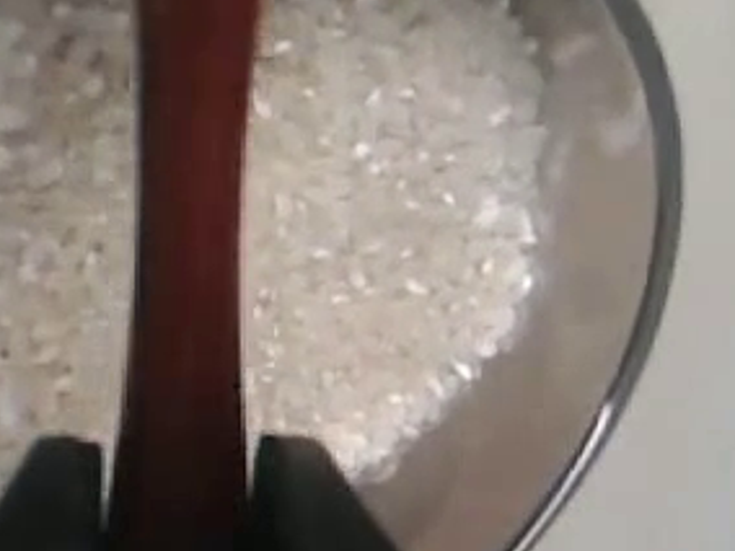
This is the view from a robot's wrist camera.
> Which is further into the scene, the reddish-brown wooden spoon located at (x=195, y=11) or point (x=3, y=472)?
point (x=3, y=472)
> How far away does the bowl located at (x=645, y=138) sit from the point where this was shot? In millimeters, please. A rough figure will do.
~161 mm
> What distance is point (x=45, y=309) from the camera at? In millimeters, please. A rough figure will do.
~170 mm
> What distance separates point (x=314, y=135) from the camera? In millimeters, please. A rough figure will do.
~171 mm
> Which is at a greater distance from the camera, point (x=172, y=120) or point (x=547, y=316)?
point (x=547, y=316)
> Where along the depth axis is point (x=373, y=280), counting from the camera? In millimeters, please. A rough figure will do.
~186 mm
